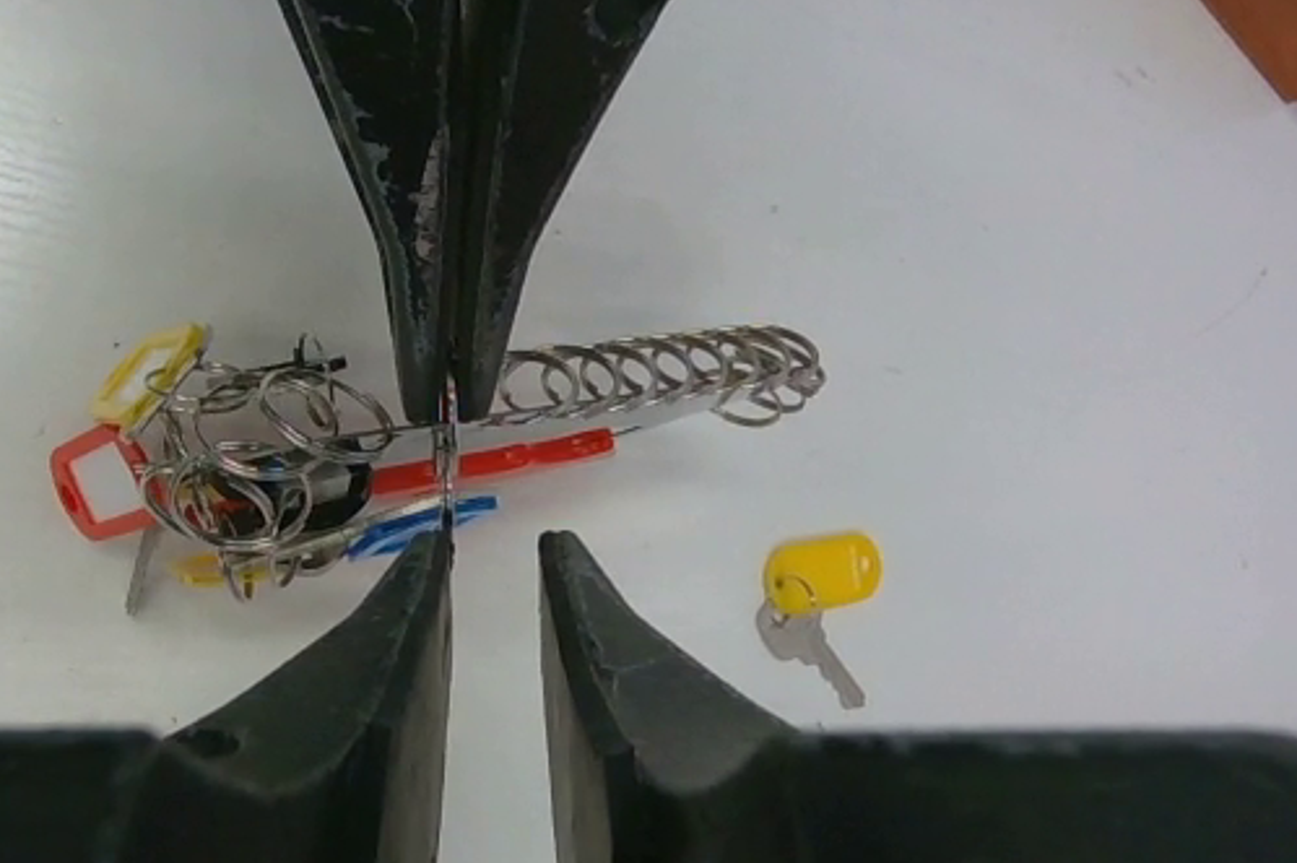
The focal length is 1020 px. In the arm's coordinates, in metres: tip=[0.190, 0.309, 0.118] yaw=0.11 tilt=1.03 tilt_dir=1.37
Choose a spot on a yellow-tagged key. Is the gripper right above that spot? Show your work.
Yellow-tagged key: at (825, 573)
Going straight down, the gripper lands at: (287, 530)
Offset right in the picture ≈ 0.168 m
Offset up in the picture ≈ -0.015 m
Picture right, in the arm's axes = (cos(yaw), sin(yaw)) = (cos(0.11), sin(0.11)) = (0.994, 0.110)
Picture up, in the arm's axes = (-sin(yaw), cos(yaw)) = (-0.110, 0.994)
Move = offset right * picture right + offset up * picture up = 0.168 * (0.994, 0.110) + (-0.015) * (-0.110, 0.994) = (0.169, 0.004) m
New position = tip + move = (0.190, 0.309) + (0.169, 0.004) = (0.359, 0.313) m
Length of the move = sqrt(0.169^2 + 0.004^2) = 0.169 m
Lined up (within 0.02 m)? 0.169 >= 0.02, so no
